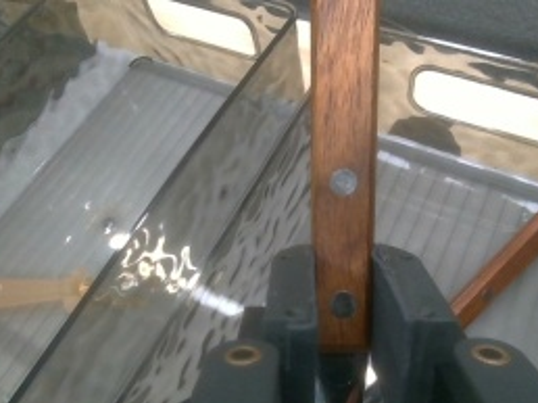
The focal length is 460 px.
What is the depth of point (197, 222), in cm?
22.6
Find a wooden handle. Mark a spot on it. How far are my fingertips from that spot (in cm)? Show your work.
Where the fingertips would meet: pixel (337, 277), depth: about 11.2 cm
Wooden handle: pixel (340, 111), depth: about 8.4 cm
Ahead = object depth - fingertip depth = 8.4 - 11.2 = -2.8 cm
Right of the fingertips: about -0.2 cm
Down from the fingertips: about -3.2 cm
Total distance = sqrt(ahead^2 + right^2 + down^2) = sqrt((-2.8)^2 + (-0.2)^2 + (-3.2)^2) = 4.3 cm
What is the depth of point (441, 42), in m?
0.210
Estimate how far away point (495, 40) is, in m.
1.205
